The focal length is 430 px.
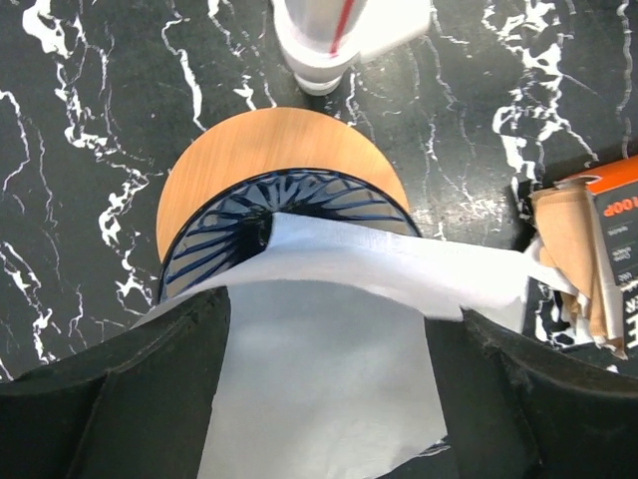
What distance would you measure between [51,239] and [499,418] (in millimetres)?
370

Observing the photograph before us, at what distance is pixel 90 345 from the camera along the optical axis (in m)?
0.37

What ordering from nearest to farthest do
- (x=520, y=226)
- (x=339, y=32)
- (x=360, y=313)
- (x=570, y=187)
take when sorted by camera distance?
(x=339, y=32) → (x=360, y=313) → (x=570, y=187) → (x=520, y=226)

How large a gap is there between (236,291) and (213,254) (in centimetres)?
1.9

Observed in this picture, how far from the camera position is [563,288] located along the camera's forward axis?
333mm

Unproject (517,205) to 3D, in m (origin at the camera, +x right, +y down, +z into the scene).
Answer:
(0.161, -0.028, 0.342)

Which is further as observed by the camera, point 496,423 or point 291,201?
point 291,201

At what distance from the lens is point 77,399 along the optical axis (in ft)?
0.20

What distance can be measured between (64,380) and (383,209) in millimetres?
107

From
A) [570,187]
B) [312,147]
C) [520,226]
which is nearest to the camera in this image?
[312,147]

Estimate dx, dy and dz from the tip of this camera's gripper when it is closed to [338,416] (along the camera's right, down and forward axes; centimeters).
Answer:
(0.5, 4.5, 0.7)

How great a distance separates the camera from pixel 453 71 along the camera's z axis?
0.32 m

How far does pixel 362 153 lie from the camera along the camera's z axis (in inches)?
7.60

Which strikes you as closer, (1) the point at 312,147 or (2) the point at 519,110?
(1) the point at 312,147

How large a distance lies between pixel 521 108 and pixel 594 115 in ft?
0.19

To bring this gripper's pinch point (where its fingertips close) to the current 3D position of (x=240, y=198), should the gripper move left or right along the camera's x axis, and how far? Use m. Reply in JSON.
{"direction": "left", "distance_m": 0.027}

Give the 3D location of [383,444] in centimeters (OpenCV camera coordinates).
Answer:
(2.4, 7.5, 15.6)

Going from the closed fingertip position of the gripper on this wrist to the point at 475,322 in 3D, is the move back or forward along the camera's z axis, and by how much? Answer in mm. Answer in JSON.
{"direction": "back", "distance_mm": 44}

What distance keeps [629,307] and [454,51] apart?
0.23 metres

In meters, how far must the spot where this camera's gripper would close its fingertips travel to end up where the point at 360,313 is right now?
0.01

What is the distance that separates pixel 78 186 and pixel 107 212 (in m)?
0.03

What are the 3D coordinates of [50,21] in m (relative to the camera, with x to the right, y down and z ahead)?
(-0.192, -0.156, 0.313)

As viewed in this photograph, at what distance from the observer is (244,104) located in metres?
0.33

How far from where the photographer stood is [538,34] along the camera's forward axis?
31.2cm

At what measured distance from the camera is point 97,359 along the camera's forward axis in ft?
0.27

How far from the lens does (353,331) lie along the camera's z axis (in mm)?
152

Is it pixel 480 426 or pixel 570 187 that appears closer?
pixel 480 426
